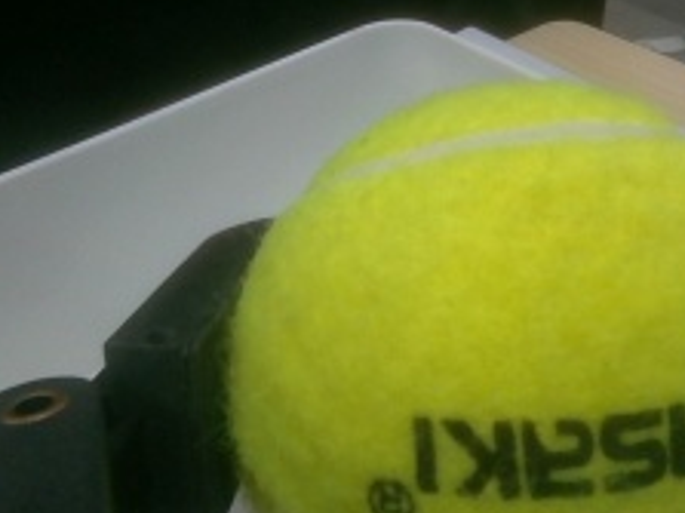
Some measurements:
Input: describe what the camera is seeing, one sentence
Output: A close-up of a yellow-green tennis ball with black lettering beside a dark gripper-like part, with a white tray behind them.
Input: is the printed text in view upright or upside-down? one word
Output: upside-down
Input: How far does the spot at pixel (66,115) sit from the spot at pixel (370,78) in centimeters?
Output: Around 93.0 cm.
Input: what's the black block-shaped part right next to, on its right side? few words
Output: a yellow-green tennis ball
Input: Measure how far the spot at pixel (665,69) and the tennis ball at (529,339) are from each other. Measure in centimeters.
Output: I'd say 46.4 cm.
